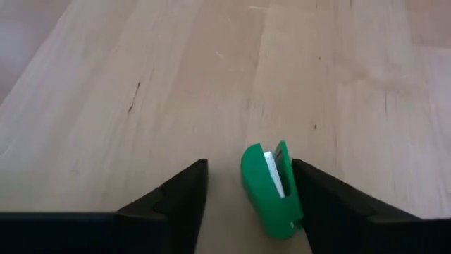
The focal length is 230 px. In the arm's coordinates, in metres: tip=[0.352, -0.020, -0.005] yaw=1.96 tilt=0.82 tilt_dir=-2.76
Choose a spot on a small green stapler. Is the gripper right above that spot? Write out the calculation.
Small green stapler: pixel (270, 190)
Where the gripper would land: (248, 169)
Offset right in the image ≈ 0.007 m
Offset up in the image ≈ -0.013 m
Image right, in the arm's axes = (cos(yaw), sin(yaw)) = (cos(1.96), sin(1.96)) = (-0.379, 0.925)
Image up, in the arm's axes = (-sin(yaw), cos(yaw)) = (-0.925, -0.379)
Move = offset right · image right + offset up · image up = 0.007 · (-0.379, 0.925) + (-0.013) · (-0.925, -0.379) = (0.009, 0.011) m
Target = tip + move = (0.352, -0.020) + (0.009, 0.011) = (0.361, -0.009) m
Length of the move = √(0.009² + 0.011²) = 0.014 m
Lined up (within 0.02 m)? 0.014 < 0.02, so yes
